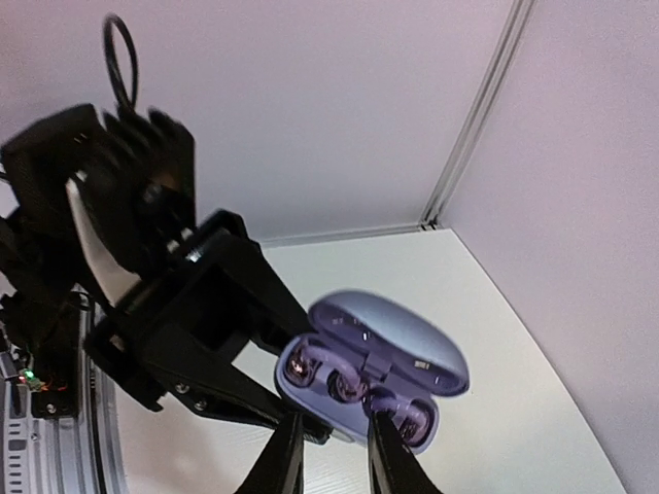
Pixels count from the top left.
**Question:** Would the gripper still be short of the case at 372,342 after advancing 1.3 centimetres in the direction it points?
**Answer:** yep

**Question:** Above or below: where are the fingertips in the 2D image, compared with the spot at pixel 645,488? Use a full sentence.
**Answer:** In the 2D image, the fingertips are above the spot at pixel 645,488.

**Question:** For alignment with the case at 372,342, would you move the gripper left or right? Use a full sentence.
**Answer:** Aligning the TCP with the case at 372,342 requires a shift to the right.

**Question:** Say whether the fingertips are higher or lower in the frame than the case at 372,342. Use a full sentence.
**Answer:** The fingertips are lower in the frame.

